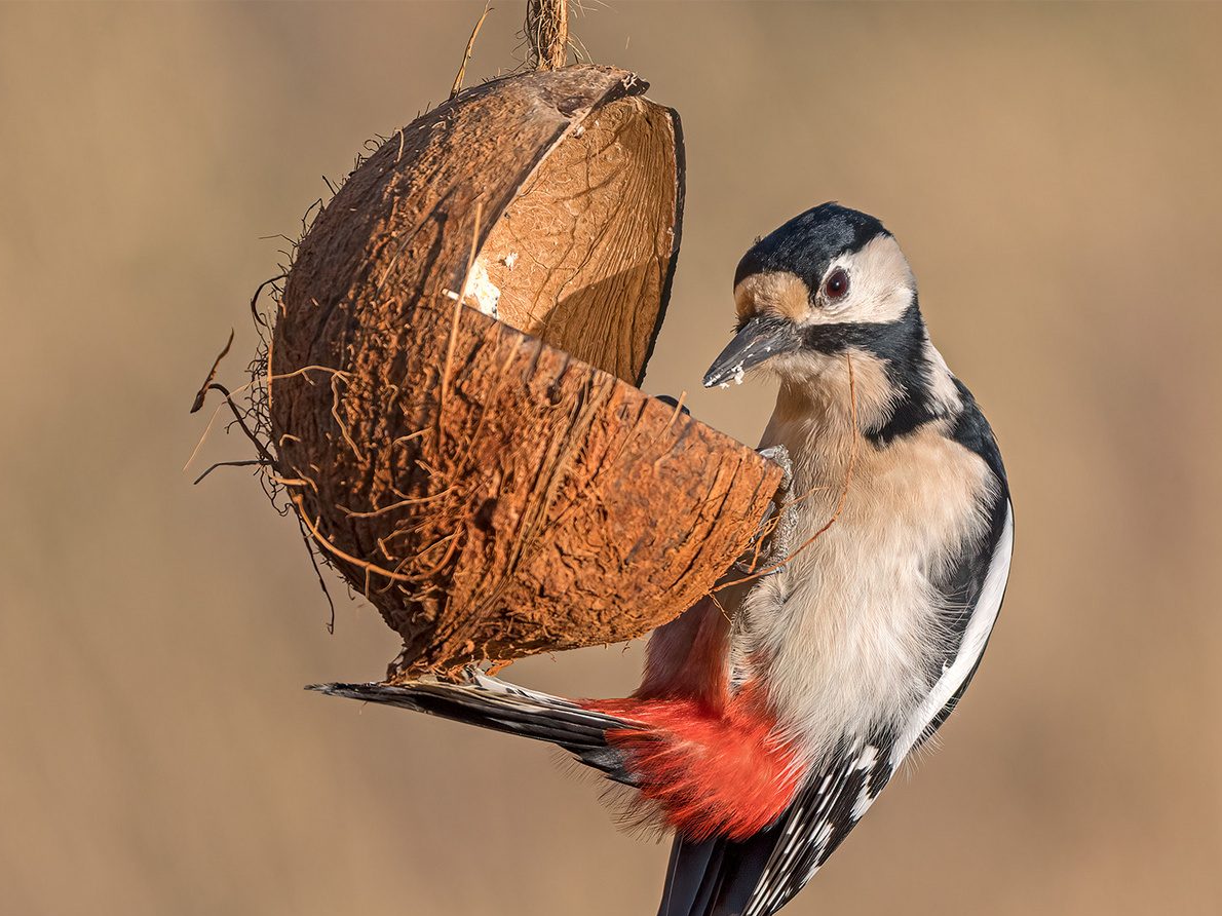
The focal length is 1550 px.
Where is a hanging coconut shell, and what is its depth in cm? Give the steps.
Location: (506, 381)
Edges: (491, 82), (517, 655)
Size in the image = sqrt((517 - 491)^2 + (655 - 82)^2) = 574 px
True size: about 12.0 cm
Depth = focal length * true size / size in the image = 1550 * 12.0 / 574 = 32.4 cm
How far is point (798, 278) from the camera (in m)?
0.37
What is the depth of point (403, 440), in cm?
30.9
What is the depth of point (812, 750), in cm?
40.3
